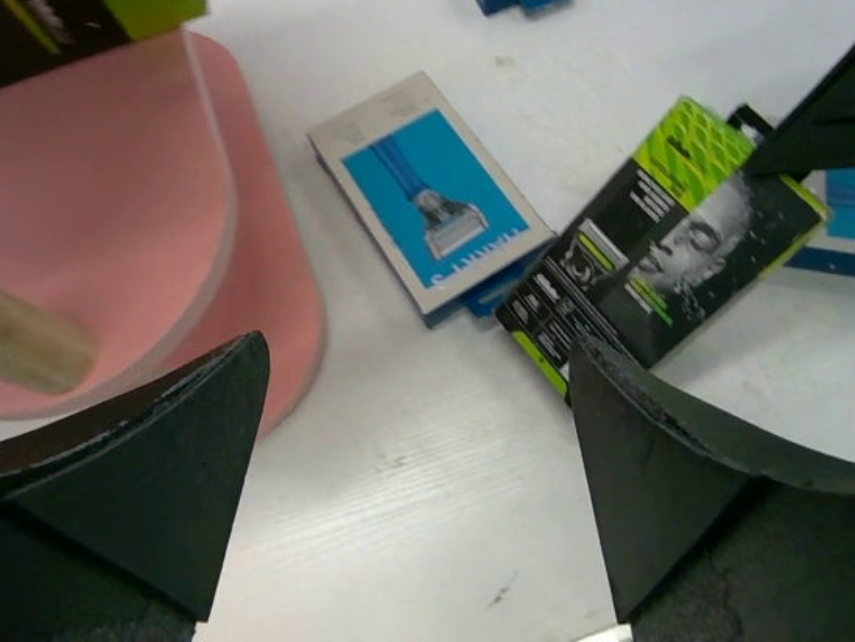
Operator: To push the black-and-lime pack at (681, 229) off the nearer of the photo's left and right edges, which side of it do I poke, right or left?
Robot: Left.
Operator: If the hand sits mid-frame, which side of it, left or right, has more room to spare because of the black-and-lime pack?
Robot: Left.
